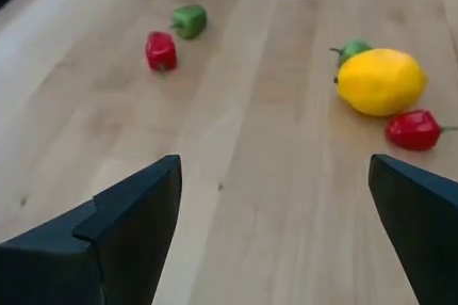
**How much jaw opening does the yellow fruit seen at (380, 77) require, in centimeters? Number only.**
6.7

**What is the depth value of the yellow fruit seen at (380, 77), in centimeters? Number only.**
26.4

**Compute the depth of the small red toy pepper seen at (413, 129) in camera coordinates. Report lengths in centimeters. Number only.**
25.9

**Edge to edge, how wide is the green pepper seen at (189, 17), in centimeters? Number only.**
3.7

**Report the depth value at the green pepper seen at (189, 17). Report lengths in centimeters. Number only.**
34.1

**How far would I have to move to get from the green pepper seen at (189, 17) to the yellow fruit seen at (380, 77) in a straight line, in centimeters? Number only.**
19.0

